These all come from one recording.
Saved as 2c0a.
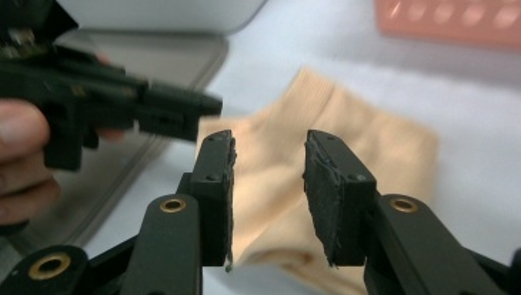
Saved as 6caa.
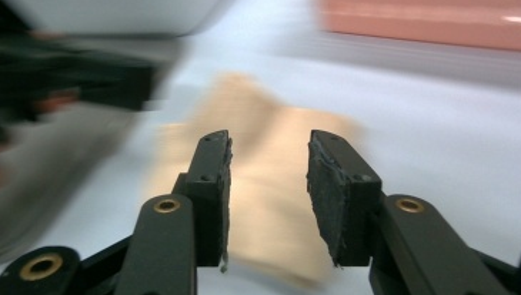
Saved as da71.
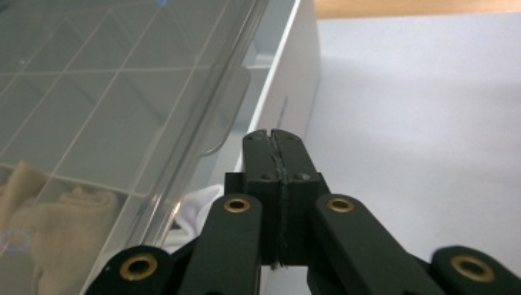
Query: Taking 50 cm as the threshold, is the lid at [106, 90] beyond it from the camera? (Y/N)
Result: N
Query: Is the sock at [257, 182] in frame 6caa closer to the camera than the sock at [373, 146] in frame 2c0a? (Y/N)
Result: N
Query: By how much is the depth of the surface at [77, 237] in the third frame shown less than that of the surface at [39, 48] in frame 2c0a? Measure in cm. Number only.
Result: 2.5
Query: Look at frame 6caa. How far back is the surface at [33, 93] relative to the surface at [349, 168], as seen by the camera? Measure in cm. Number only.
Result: 6.5
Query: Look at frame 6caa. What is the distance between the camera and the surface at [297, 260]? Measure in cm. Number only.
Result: 13.9
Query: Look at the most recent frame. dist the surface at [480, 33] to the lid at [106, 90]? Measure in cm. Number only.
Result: 24.4
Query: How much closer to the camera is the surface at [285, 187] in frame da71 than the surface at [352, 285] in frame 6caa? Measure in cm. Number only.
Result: 5.2
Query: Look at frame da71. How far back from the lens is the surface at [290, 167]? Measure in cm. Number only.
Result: 8.4
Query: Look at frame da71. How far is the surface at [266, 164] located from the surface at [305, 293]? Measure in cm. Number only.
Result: 9.3
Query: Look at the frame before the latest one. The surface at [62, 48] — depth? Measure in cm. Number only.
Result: 15.3
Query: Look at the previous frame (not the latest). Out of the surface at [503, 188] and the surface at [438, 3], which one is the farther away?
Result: surface at [438, 3]
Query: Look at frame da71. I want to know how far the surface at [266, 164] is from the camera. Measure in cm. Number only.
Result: 8.6
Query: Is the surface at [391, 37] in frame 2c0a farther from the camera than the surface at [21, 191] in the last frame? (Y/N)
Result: Y
